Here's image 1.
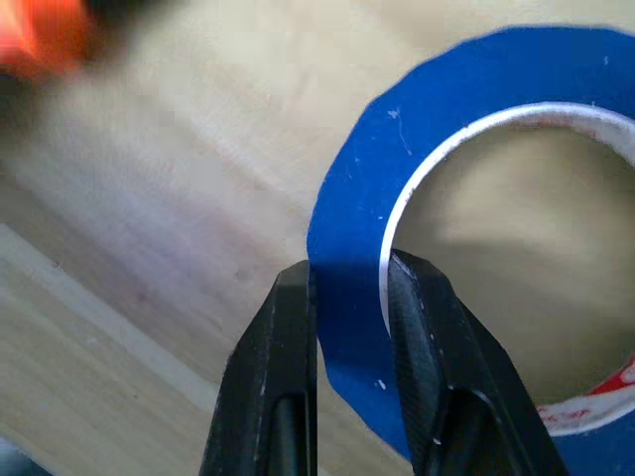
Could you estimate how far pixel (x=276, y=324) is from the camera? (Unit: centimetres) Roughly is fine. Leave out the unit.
7
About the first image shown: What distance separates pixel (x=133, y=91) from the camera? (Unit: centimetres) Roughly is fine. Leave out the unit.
11
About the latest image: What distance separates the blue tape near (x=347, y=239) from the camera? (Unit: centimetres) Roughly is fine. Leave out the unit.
9
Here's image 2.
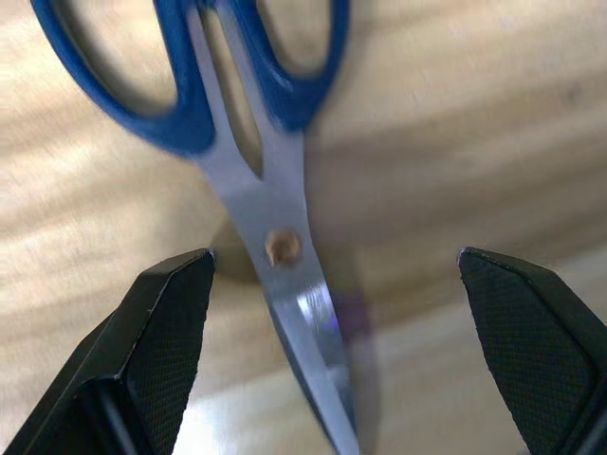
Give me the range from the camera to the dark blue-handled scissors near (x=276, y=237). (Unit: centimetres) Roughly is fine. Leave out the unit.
10
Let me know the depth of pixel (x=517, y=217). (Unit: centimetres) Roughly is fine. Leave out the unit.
12
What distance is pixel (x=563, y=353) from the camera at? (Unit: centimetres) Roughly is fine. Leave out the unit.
6
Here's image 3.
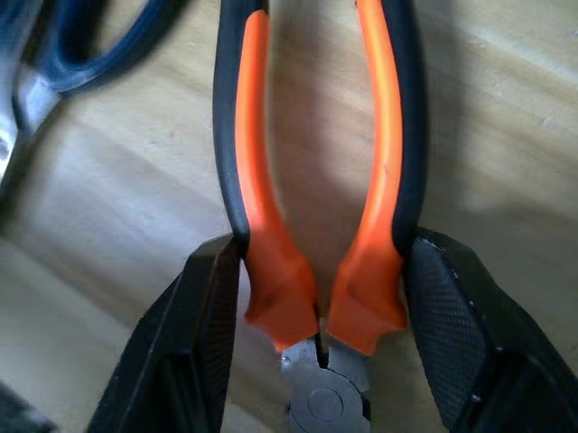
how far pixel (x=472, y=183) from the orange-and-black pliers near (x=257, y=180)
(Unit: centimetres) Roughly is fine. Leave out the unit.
6
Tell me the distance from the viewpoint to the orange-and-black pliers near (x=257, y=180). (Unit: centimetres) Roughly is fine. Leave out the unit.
9
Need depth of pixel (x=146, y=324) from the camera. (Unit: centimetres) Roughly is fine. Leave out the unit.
7
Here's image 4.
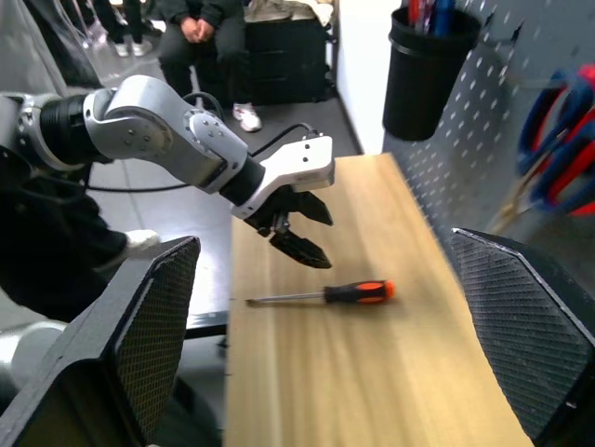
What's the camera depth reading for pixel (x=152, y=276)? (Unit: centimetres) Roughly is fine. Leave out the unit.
7
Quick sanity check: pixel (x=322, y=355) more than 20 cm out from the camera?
yes
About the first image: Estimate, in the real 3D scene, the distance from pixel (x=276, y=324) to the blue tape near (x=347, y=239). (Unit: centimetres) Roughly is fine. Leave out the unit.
3
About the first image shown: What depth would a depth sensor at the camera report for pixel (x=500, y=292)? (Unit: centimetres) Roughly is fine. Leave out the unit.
11
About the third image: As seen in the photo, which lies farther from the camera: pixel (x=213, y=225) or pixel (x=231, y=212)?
pixel (x=213, y=225)
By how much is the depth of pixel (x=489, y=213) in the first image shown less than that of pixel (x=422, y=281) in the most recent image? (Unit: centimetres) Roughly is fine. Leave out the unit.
34
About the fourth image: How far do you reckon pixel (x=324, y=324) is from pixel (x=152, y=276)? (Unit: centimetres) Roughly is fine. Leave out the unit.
36
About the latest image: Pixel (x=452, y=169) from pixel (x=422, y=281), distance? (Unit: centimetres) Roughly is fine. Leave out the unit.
16
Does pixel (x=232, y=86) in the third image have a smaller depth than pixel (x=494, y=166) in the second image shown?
yes
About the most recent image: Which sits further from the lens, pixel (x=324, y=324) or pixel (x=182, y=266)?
pixel (x=324, y=324)
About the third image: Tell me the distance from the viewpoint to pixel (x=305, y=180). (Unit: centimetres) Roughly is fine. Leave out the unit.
11
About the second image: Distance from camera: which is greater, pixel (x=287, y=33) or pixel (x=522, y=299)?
pixel (x=287, y=33)
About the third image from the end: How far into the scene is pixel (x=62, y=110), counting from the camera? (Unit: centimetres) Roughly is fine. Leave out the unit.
9
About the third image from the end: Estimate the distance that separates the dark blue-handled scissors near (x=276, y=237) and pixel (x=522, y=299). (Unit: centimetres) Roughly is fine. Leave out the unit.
6
